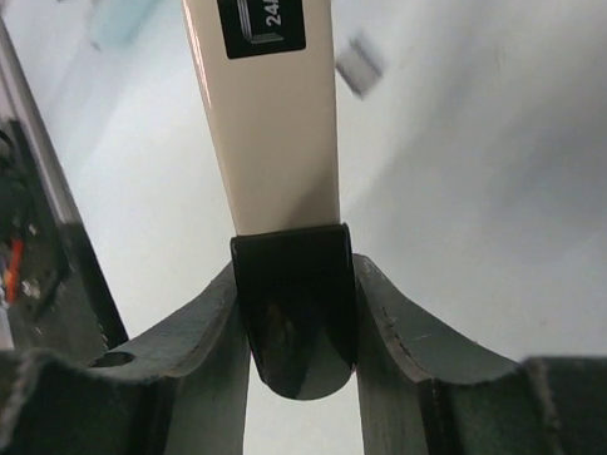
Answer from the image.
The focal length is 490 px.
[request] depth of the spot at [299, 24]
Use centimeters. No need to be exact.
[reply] That's 9cm.
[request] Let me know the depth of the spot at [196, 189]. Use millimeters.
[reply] About 287mm from the camera.
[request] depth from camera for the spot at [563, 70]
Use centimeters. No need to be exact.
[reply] Around 16cm.
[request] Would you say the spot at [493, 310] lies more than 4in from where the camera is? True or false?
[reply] True
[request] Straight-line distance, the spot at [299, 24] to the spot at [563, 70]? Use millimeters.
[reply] Close to 117mm.
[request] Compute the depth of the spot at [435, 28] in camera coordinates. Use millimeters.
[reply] Close to 197mm.
